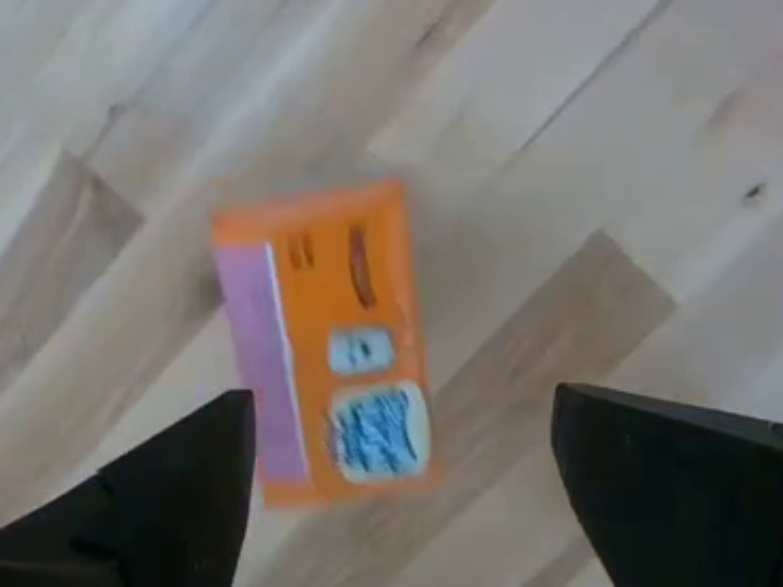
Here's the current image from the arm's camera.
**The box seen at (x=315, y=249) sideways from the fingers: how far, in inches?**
Left 0.6in.

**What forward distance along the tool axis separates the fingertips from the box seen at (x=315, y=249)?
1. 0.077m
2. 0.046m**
2

